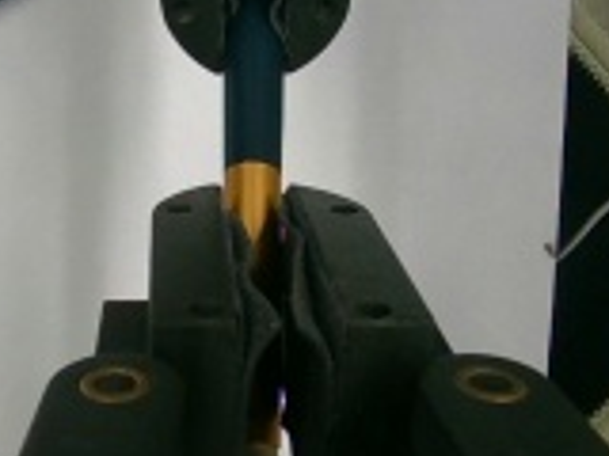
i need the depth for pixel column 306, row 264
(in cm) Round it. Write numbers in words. ten centimetres
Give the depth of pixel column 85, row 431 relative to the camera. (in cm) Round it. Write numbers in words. seven centimetres
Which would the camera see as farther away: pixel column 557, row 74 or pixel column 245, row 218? pixel column 557, row 74
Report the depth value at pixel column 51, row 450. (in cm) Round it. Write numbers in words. seven centimetres
